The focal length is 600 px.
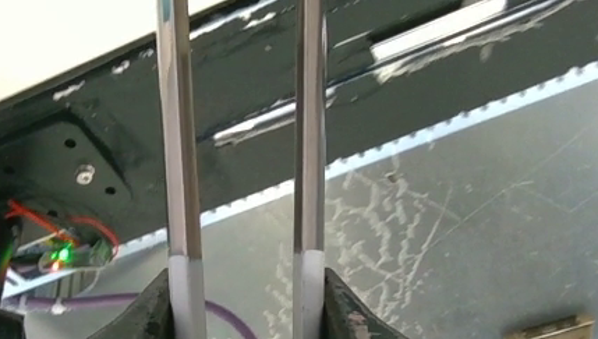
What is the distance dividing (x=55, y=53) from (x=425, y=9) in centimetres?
18.7

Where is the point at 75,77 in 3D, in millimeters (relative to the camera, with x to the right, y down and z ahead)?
(-116, -48, 308)

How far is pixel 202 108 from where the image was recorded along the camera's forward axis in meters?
0.327

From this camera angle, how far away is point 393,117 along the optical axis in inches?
13.95

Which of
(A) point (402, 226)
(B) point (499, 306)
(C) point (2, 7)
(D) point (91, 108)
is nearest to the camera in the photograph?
(C) point (2, 7)

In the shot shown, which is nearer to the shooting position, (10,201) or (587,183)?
(10,201)

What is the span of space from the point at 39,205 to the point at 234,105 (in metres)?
0.132

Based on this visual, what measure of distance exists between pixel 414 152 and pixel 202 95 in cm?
13.7

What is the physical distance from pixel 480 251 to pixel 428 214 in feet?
0.224

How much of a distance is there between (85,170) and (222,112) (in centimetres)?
8.5

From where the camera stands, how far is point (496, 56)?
1.105 feet

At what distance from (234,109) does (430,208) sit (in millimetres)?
161

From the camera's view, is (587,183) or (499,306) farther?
(499,306)

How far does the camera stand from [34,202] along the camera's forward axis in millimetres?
343

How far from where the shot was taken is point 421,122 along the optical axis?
0.360m

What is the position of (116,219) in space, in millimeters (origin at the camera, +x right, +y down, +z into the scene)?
(-114, 31, 366)

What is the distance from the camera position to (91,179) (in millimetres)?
339

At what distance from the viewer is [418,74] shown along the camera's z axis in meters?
0.337

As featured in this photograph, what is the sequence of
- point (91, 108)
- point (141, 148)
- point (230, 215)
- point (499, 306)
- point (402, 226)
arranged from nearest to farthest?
1. point (91, 108)
2. point (141, 148)
3. point (230, 215)
4. point (402, 226)
5. point (499, 306)

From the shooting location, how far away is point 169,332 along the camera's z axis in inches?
4.07

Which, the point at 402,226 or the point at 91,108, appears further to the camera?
the point at 402,226

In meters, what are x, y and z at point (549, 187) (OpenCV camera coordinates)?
(0.169, 0.013, 0.421)

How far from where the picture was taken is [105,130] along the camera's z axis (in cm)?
32.6
